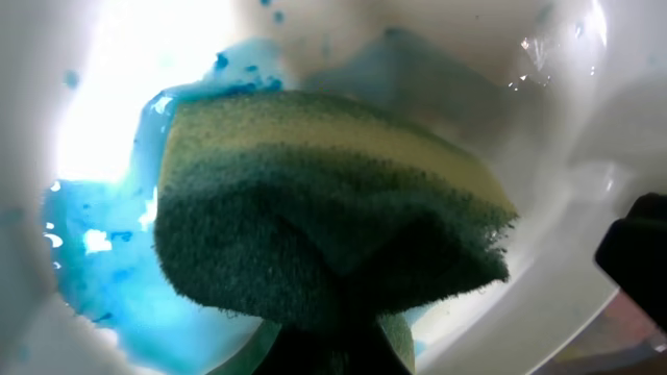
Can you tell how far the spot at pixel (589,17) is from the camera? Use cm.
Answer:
9.3 centimetres.
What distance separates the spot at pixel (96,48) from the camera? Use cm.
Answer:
6.2 centimetres.
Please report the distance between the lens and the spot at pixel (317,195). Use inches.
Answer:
2.7 inches.
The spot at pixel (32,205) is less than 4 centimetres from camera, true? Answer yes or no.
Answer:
No.
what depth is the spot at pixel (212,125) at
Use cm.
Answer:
7.1 centimetres.
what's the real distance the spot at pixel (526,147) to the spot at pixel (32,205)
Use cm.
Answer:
13.3 centimetres.
